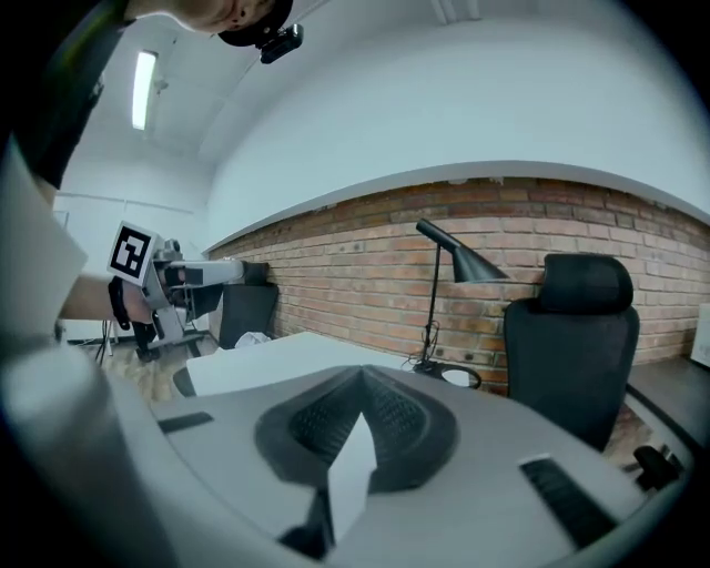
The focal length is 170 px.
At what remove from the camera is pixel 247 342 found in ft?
2.455

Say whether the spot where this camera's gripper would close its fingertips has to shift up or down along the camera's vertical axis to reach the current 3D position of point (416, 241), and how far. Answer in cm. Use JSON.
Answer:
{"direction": "up", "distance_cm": 20.7}

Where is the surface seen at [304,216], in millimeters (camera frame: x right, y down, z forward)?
(-349, -389, 957)

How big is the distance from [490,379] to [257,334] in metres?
1.062

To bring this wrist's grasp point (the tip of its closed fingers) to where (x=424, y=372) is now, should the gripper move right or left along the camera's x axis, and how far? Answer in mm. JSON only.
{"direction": "right", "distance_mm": 206}

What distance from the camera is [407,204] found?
0.645m

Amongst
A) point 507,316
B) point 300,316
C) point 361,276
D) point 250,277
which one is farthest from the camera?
point 250,277

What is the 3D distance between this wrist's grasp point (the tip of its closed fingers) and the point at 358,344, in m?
0.682

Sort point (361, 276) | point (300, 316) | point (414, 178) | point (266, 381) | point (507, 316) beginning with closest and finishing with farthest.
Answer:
point (507, 316), point (266, 381), point (414, 178), point (361, 276), point (300, 316)

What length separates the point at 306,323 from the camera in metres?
0.920

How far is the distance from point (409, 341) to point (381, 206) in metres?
0.580

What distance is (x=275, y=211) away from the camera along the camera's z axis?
897 mm

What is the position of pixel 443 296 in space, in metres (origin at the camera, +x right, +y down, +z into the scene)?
(0.295, 0.058, 0.573)

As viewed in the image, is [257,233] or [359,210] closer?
[359,210]

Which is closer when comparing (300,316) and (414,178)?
(414,178)

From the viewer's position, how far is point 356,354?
2.176ft

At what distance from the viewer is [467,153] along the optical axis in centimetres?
40.2

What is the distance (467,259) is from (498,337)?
325 millimetres

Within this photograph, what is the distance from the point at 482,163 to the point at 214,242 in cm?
256.1

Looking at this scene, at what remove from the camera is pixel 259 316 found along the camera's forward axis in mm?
1009

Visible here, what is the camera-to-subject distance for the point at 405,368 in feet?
1.756

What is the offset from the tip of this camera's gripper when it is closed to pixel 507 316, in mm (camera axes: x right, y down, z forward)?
(434, 53, 290)

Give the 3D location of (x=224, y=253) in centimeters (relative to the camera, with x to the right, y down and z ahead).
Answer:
(-173.2, -34.4, 176.2)

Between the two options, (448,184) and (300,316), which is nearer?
(448,184)

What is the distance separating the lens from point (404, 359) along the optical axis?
24.12 inches

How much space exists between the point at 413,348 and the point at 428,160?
0.689m

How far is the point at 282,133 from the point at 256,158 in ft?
1.271
